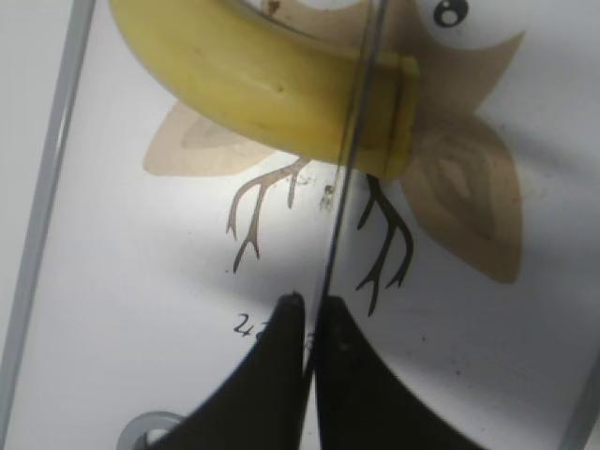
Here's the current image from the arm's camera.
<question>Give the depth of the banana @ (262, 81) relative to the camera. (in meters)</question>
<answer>0.120</answer>
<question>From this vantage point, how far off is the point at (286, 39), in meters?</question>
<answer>0.121</answer>
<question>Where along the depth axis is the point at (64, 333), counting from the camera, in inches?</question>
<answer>7.0</answer>
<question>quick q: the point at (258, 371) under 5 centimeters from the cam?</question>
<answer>no</answer>
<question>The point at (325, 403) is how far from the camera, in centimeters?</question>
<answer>8.8</answer>
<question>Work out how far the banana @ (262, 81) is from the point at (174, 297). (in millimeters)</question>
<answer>90</answer>
